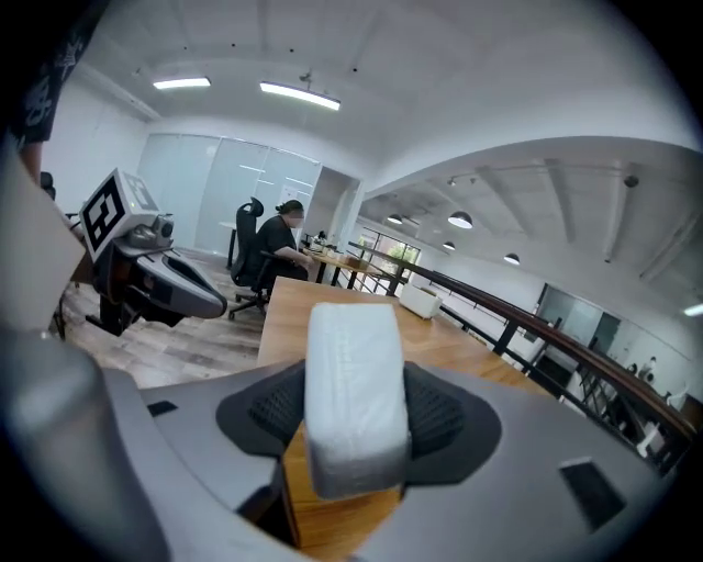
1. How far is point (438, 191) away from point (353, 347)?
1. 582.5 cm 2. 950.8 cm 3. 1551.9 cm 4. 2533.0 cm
1
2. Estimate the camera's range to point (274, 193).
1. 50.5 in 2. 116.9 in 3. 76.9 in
2
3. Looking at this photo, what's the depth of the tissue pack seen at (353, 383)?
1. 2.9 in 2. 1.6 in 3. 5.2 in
1
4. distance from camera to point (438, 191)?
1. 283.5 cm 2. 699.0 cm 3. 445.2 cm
3
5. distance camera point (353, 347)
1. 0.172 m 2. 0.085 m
2
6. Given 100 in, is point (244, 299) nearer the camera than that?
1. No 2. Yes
2
